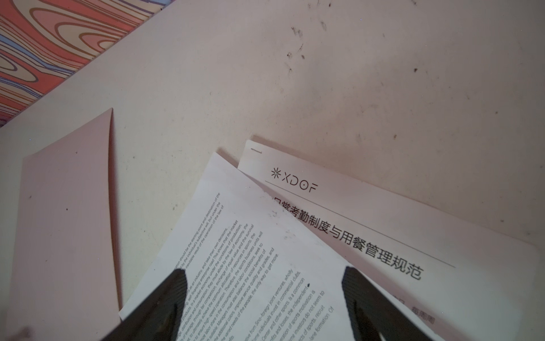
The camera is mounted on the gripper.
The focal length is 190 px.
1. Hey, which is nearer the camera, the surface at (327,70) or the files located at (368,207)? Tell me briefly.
the files located at (368,207)
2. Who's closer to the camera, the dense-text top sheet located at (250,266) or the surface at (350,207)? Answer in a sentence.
The surface at (350,207) is closer to the camera.
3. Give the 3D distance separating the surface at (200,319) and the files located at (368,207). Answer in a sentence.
I get 18.8 centimeters.
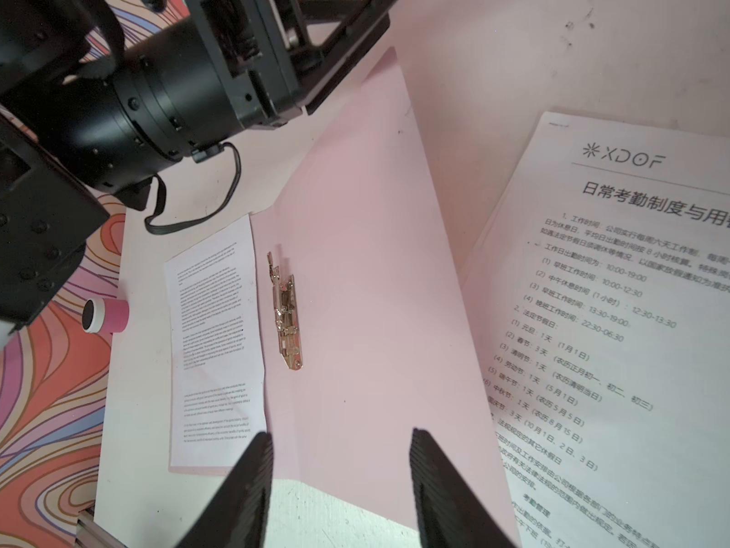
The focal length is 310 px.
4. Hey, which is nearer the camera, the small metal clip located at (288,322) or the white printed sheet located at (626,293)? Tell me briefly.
the white printed sheet
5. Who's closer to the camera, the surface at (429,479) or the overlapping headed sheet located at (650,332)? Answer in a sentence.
The surface at (429,479) is closer to the camera.
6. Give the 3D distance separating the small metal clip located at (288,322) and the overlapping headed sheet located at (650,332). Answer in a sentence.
I get 31.3 centimeters.
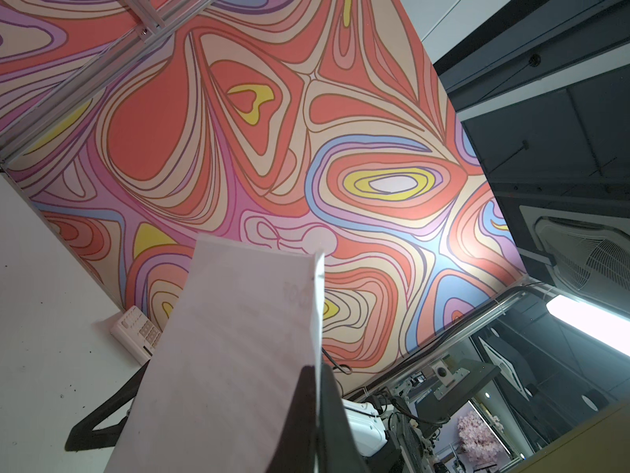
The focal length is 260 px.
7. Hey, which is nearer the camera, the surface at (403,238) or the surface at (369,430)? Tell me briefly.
the surface at (369,430)
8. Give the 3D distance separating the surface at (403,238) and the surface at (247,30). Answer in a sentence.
I get 60.7 centimeters.
